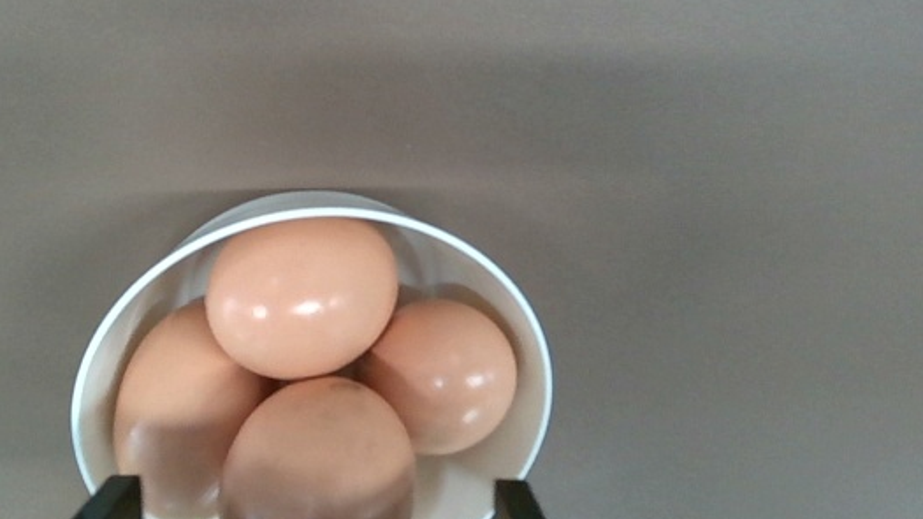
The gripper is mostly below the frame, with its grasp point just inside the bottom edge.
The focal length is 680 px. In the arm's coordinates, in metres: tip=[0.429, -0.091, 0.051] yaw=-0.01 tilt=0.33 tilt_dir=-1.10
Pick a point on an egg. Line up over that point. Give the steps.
Egg: pixel (317, 491)
Spot straight below the gripper: (323, 500)
Gap right in the picture ≈ -0.002 m
Gap up in the picture ≈ 0.015 m
Picture right, in the arm's axes = (cos(yaw), sin(yaw)) = (cos(-0.01), sin(-0.01)) = (1.000, -0.010)
Picture up, in the arm's axes = (-sin(yaw), cos(yaw)) = (0.010, 1.000)
Move = gap right * picture right + gap up * picture up = -0.002 * (1.000, -0.010) + 0.015 * (0.010, 1.000) = (-0.002, 0.015) m
Target = tip + move = (0.429, -0.091) + (-0.002, 0.015) = (0.427, -0.076) m
Length of the move = sqrt((-0.002)^2 + 0.015^2) = 0.015 m
Lined up already (within 0.02 m)? 0.015 < 0.02, so yes
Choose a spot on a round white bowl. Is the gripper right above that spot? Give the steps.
Round white bowl: pixel (521, 338)
Spot straight below the gripper: (323, 500)
Gap right in the picture ≈ 0.056 m
Gap up in the picture ≈ 0.028 m
Picture right, in the arm's axes = (cos(yaw), sin(yaw)) = (cos(-0.01), sin(-0.01)) = (1.000, -0.010)
Picture up, in the arm's axes = (-sin(yaw), cos(yaw)) = (0.010, 1.000)
Move = gap right * picture right + gap up * picture up = 0.056 * (1.000, -0.010) + 0.028 * (0.010, 1.000) = (0.056, 0.027) m
Target = tip + move = (0.429, -0.091) + (0.056, 0.027) = (0.485, -0.064) m
Length of the move = sqrt(0.056^2 + 0.027^2) = 0.062 m
Lined up (within 0.02 m)? 0.062 >= 0.02, so no
